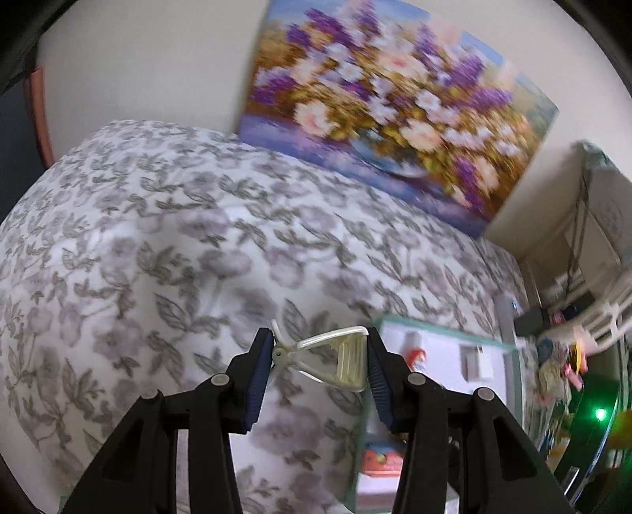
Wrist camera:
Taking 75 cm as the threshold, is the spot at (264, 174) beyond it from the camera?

no

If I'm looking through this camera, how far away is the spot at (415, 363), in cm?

25.2 cm

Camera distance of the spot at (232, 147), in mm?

433 mm

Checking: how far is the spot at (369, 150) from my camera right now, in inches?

16.3 in

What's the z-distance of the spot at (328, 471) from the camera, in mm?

185 mm

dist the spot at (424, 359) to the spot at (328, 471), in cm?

16.9 cm

